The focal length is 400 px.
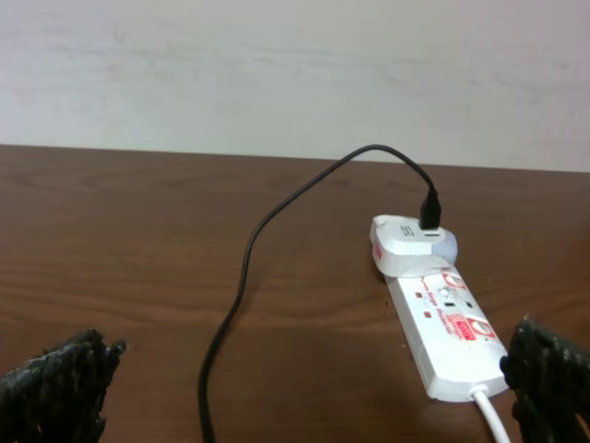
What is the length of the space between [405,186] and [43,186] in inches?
18.53

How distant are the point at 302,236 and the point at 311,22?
293mm

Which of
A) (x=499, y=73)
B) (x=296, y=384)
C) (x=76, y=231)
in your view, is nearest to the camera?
(x=296, y=384)

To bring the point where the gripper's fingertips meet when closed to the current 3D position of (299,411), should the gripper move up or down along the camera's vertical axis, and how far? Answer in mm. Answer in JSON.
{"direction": "down", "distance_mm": 88}

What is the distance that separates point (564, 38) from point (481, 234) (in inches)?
12.29

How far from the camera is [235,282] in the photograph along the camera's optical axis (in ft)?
1.184

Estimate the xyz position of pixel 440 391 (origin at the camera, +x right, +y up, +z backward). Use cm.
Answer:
(9.7, -11.3, -26.4)

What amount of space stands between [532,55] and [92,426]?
653mm

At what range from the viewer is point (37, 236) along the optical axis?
400 mm

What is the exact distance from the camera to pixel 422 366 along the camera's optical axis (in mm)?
283

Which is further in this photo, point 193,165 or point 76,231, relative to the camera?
point 193,165

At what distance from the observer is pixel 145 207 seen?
463 mm

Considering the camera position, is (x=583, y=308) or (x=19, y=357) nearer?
(x=19, y=357)

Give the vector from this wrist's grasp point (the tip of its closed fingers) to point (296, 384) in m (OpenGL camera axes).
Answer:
(0.001, -0.078, -0.179)

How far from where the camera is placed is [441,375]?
0.855 feet

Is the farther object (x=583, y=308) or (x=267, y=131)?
(x=267, y=131)

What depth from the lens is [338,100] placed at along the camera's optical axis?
1.895ft

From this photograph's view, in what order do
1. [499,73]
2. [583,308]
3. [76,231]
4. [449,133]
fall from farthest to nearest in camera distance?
[449,133], [499,73], [76,231], [583,308]

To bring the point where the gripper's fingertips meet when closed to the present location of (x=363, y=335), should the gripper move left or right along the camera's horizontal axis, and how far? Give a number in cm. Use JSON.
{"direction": "right", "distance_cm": 5.4}

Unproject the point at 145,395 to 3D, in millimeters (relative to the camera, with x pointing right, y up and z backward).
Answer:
(-97, -114, -260)

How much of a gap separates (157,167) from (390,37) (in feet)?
1.195

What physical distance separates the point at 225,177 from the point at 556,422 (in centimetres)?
49.5

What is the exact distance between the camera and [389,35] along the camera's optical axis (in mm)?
532

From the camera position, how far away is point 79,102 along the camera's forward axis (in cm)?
56.9

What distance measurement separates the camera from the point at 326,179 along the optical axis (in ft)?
1.850

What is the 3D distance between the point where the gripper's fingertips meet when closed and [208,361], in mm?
210

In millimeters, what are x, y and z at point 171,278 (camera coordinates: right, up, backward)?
(-111, -51, -360)
